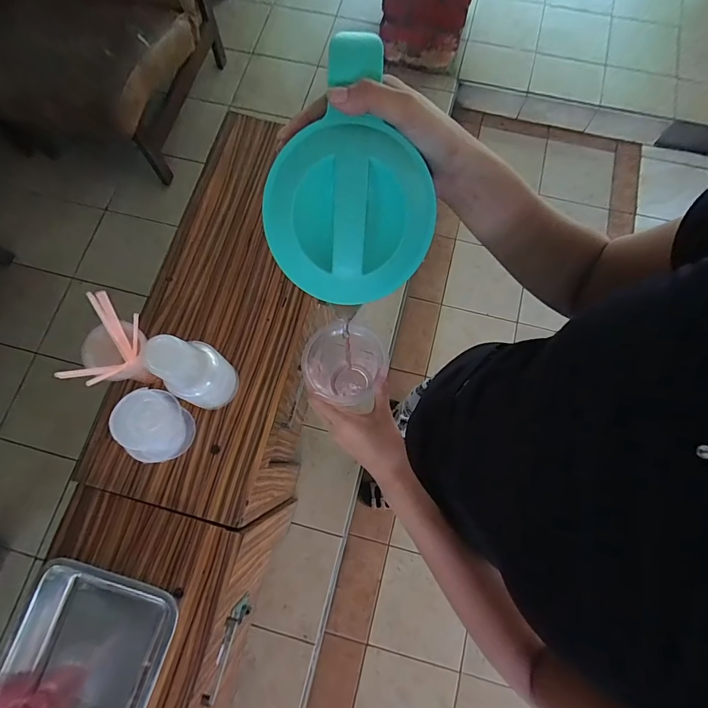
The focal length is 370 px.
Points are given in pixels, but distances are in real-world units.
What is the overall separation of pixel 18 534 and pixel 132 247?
3.452 ft

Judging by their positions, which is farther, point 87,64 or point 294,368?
point 87,64

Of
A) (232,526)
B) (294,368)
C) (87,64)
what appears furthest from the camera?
(87,64)

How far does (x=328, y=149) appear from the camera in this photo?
248mm

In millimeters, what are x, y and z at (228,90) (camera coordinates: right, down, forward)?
(-516, -1072, 1575)

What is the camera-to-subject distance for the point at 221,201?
2.568 ft

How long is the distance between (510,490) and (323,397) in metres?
0.186

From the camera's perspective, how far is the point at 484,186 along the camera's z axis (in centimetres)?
28.5

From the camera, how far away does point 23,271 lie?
1330 mm

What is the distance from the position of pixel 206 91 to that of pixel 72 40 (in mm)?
561

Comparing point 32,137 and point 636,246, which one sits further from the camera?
point 32,137

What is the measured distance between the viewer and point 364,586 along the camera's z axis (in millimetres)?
1157

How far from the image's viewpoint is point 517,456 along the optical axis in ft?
1.006

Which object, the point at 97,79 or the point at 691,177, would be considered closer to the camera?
the point at 97,79

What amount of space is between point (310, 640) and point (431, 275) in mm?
1278

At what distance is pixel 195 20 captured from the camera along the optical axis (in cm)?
135.9

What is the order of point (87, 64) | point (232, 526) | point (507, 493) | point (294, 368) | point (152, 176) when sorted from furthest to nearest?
point (152, 176)
point (87, 64)
point (294, 368)
point (232, 526)
point (507, 493)

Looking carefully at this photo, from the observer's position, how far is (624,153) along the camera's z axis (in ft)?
5.469

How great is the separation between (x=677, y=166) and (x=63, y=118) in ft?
7.666

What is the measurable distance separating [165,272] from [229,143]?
0.313 metres

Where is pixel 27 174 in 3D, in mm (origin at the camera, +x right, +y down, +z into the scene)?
(-1338, -728, 1550)

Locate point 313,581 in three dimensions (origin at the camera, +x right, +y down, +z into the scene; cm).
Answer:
(-12.2, 68.4, 109.1)

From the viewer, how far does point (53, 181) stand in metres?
1.485
